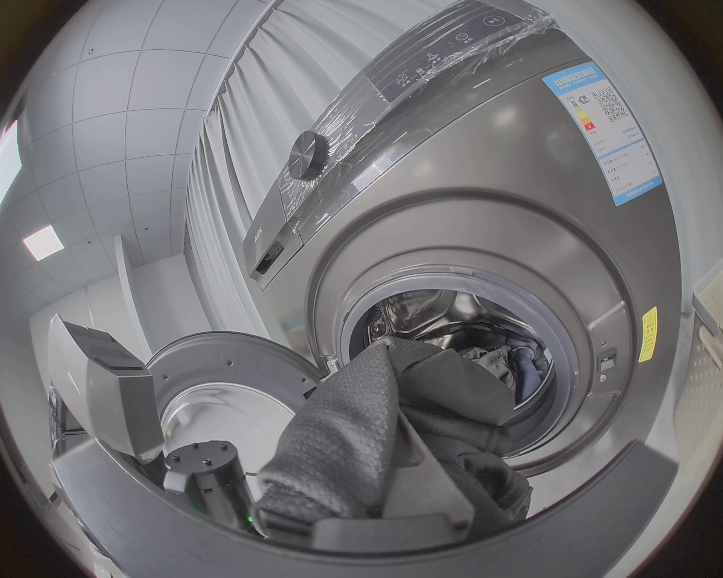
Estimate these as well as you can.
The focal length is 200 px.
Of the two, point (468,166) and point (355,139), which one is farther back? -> point (355,139)
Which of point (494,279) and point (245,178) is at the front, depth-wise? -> point (494,279)
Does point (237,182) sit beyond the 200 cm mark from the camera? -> No
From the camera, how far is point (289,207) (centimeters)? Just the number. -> 24.5
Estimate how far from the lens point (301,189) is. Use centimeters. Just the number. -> 22.1
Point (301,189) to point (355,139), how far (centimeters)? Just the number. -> 9.5
